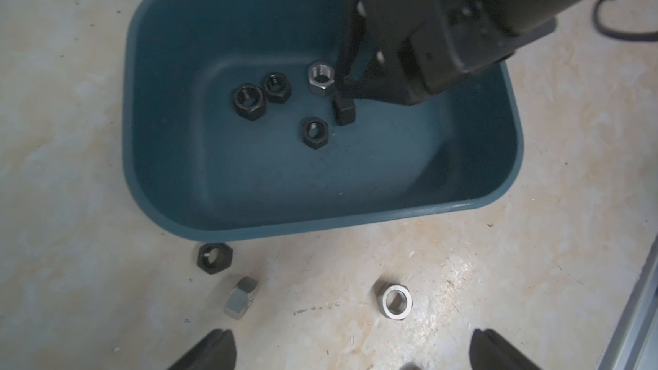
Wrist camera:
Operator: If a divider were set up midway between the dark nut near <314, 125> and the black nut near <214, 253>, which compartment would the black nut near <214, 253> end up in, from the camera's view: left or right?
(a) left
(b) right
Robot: (a)
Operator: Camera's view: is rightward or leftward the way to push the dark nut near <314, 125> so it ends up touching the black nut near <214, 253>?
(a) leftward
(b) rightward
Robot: (a)
